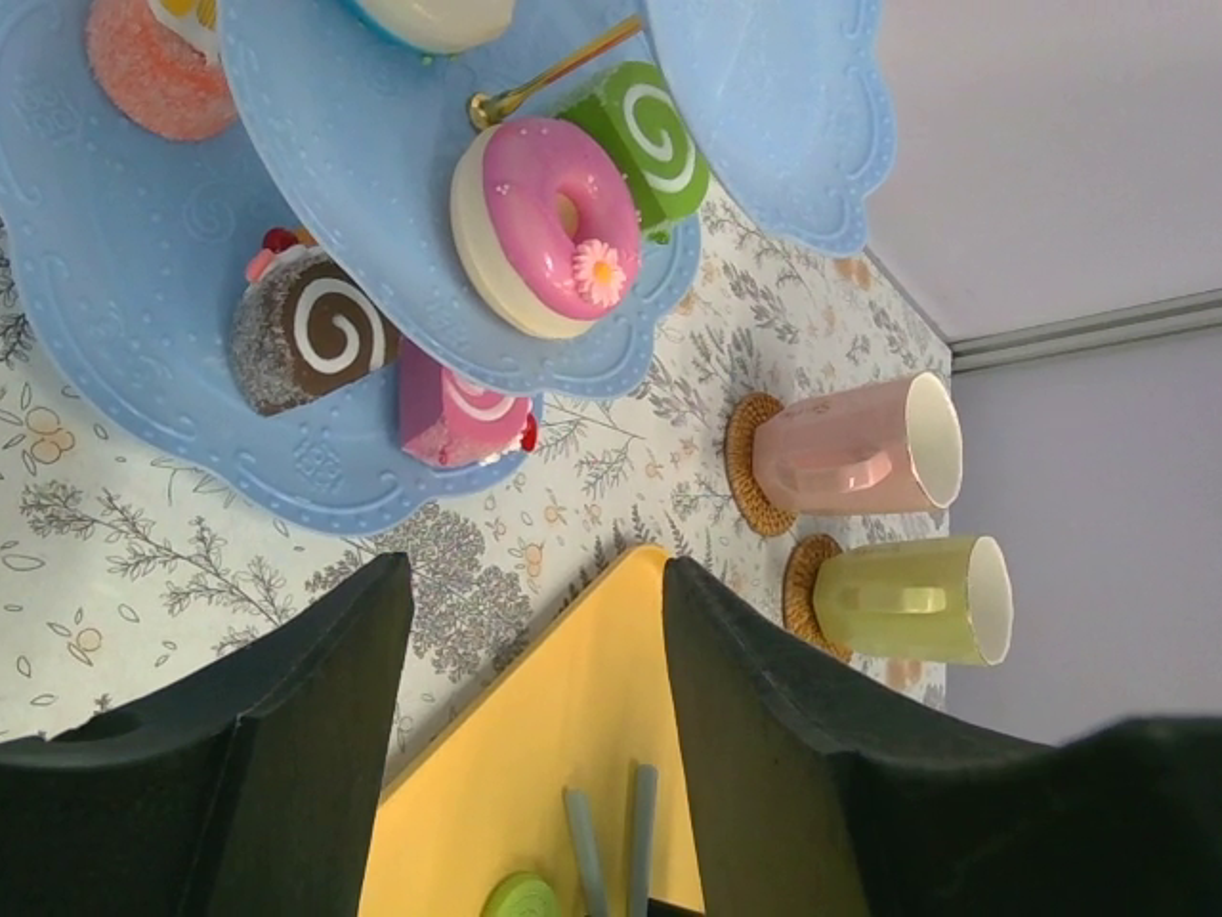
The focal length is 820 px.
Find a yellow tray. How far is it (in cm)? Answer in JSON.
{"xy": [571, 721], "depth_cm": 41.0}
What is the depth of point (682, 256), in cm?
32.5
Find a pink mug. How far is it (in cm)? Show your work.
Position in the image: (858, 449)
Edge pixels: (753, 458), (960, 438)
Apparent size = √((960 − 753)² + (458 − 438)²) = 208 px
Physical size ≈ 12.6 cm
Depth = focal length × physical size ÷ apparent size = 820 × 12.6 ÷ 208 = 49.7 cm
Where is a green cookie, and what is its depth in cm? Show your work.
Position in the image: (621, 109)
Edge pixels: (598, 81), (696, 210)
Apparent size = √((696 − 598)² + (210 − 81)²) = 162 px
Physical size ≈ 5.6 cm
Depth = focal length × physical size ÷ apparent size = 820 × 5.6 ÷ 162 = 28.3 cm
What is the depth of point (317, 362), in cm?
29.1
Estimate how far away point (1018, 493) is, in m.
0.838
